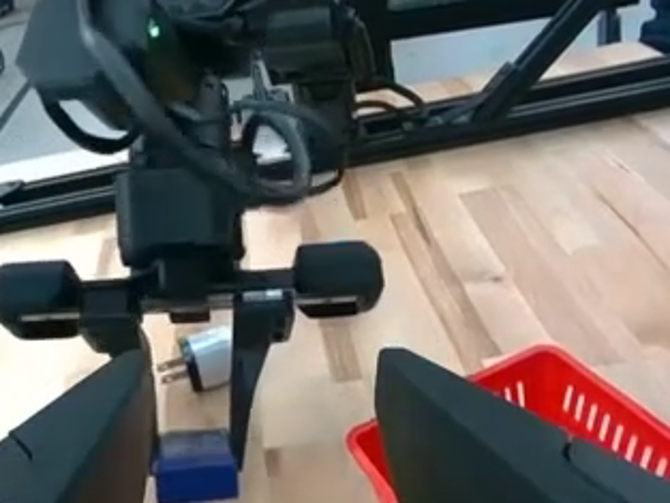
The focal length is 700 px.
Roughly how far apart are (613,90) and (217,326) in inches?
17.01

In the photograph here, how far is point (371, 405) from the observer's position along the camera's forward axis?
404 mm

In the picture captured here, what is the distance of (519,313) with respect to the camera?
0.460 m

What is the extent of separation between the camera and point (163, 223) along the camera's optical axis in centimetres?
29.3

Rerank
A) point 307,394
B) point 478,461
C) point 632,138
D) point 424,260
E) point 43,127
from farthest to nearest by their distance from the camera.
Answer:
1. point 43,127
2. point 632,138
3. point 424,260
4. point 307,394
5. point 478,461

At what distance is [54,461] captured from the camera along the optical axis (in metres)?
0.064

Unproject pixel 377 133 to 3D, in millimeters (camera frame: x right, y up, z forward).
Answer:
(36, 109, 663)

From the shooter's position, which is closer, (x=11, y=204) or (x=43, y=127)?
(x=11, y=204)

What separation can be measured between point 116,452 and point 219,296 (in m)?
0.243

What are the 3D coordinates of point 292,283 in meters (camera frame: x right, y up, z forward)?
(-0.021, -0.015, 0.326)

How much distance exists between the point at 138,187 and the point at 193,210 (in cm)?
2.6

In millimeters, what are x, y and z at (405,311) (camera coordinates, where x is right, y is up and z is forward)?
(44, -39, 473)

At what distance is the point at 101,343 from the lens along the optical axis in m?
0.311

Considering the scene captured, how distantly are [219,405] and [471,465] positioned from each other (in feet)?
1.153

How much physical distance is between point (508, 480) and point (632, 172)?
1.847ft

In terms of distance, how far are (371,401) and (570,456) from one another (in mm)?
339

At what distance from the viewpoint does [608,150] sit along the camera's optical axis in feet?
2.045

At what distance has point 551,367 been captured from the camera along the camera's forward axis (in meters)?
0.341

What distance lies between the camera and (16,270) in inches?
11.84

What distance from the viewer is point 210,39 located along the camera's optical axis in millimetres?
338

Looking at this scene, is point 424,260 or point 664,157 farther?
point 664,157

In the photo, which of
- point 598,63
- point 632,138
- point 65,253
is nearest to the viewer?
point 65,253
